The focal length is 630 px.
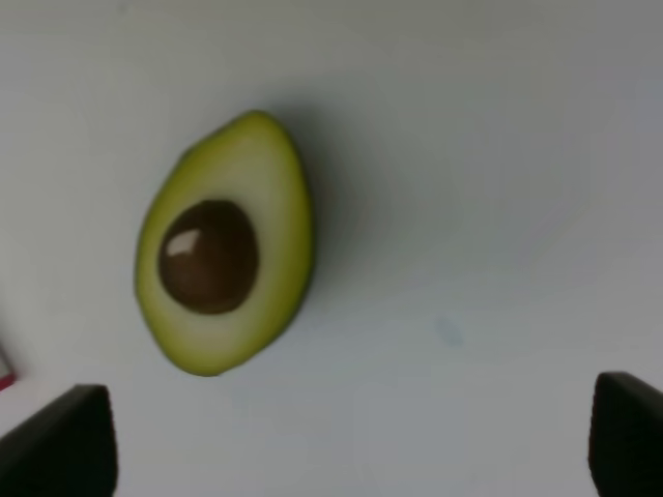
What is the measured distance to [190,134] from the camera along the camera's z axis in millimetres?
243

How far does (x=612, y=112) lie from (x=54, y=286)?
0.737 feet

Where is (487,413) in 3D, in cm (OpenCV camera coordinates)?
(5.9, 6.4, 24.6)

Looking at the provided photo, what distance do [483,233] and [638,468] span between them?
138mm

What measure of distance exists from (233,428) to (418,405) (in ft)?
0.253

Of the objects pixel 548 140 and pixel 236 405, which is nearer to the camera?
pixel 548 140

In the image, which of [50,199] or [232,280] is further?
[50,199]

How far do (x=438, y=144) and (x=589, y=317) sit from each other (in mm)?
84

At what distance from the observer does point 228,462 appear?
266 mm

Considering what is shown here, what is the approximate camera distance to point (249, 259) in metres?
0.203

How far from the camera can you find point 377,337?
0.809ft

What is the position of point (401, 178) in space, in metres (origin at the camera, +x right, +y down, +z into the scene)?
(0.025, -0.026, 0.234)

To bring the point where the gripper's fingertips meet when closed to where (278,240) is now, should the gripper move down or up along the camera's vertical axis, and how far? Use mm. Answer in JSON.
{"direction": "up", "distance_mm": 33}

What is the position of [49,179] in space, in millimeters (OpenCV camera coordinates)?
(-114, -28, 255)

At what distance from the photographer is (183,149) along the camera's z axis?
24.4 cm

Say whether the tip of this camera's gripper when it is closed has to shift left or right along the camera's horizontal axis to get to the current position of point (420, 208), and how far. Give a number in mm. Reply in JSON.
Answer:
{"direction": "right", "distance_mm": 30}

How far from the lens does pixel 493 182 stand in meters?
0.230

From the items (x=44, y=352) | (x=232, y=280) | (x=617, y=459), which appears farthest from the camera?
(x=44, y=352)

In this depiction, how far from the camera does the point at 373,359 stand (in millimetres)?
248

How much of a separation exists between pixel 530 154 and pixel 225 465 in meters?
0.175

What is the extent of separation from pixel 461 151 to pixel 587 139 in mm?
43

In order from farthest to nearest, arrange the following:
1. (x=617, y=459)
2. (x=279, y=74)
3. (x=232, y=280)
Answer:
1. (x=279, y=74)
2. (x=232, y=280)
3. (x=617, y=459)

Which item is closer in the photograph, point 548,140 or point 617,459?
point 617,459

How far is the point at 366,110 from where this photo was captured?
0.232 m

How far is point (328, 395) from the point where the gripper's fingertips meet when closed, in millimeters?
137

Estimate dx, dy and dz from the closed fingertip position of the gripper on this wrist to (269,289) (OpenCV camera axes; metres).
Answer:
(-0.023, -0.017, 0.084)

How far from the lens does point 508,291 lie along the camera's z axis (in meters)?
0.236
